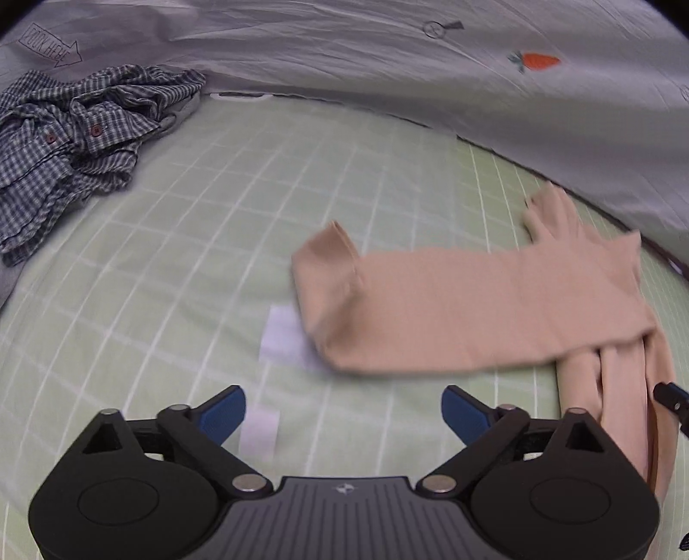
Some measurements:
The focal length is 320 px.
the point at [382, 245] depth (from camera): 25.2 centimeters
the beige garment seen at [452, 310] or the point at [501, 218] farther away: The point at [501, 218]
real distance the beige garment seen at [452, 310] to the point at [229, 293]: 16.0 centimeters
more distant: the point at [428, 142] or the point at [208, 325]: The point at [428, 142]
